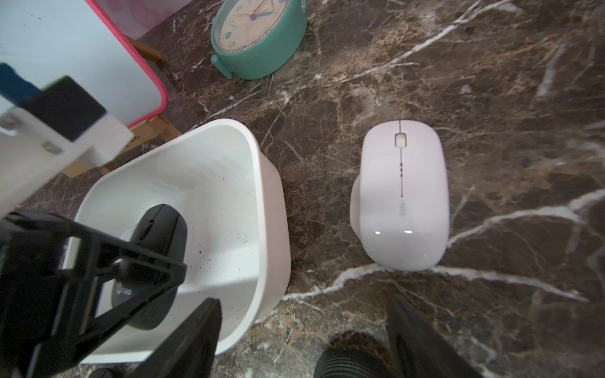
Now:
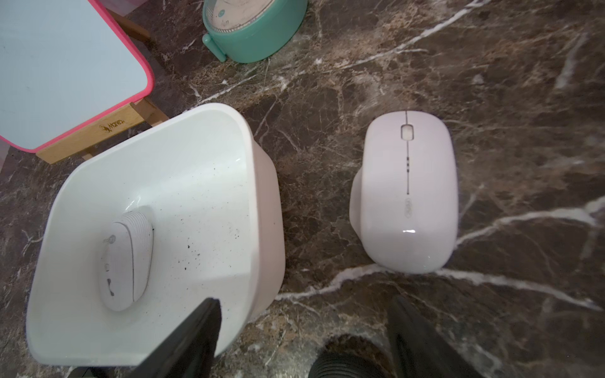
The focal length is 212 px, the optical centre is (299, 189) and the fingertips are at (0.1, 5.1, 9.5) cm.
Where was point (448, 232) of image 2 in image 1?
[441, 232]
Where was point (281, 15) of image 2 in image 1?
[283, 36]
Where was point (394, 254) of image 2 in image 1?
[392, 253]
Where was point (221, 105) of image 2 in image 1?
[230, 120]
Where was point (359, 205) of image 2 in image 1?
[358, 209]
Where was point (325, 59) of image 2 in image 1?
[325, 74]
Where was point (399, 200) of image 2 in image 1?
[394, 202]
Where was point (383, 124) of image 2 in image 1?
[378, 133]
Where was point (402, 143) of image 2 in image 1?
[395, 150]
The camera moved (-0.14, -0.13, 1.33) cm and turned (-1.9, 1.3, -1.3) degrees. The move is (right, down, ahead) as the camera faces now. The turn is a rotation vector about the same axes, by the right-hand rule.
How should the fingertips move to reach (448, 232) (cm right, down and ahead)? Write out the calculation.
Same point in image 1: (441, 232)
Lens distortion: small
With the camera's turn undone = (441, 232) rotated by (1.9, -1.3, 1.3) degrees = (432, 227)
Shift in x = 432 − 448 = -16 px
Pixels from centre = 432 − 299 = 133 px
Depth = (focal length × move right − pixels from centre × move ahead) ÷ shift = (212 × (-0.14) − 133 × 1.33) ÷ (-16) = (-29.68 − 176.89) ÷ (-16) = -206.57 ÷ (-16) = 12.9 cm
Right of the camera ≈ 9.0 cm
Down from the camera ≈ 2.4 cm
Offset = (right, down, depth) − fingertips = (9.0, 2.4, 12.9) − (0.1, 5.1, 9.5) = (8.9, -2.7, 3.4) cm
Would closing now pinch that exact spot? no
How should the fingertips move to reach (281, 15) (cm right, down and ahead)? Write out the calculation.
Same point in image 1: (283, 36)
Lens distortion: small
With the camera's turn undone = (283, 36) rotated by (1.9, -1.3, 1.3) degrees = (281, 24)
Shift in y = 24 − 15 = 9 px, too small to triangulate
Depth by eye ≈ 22.3 cm
Right of the camera ≈ -1.9 cm
Down from the camera ≈ -17.1 cm
Offset = (right, down, depth) − fingertips = (-1.9, -17.1, 22.3) − (0.1, 5.1, 9.5) = (-2.0, -22.2, 12.8) cm
Would closing now pinch that exact spot? no
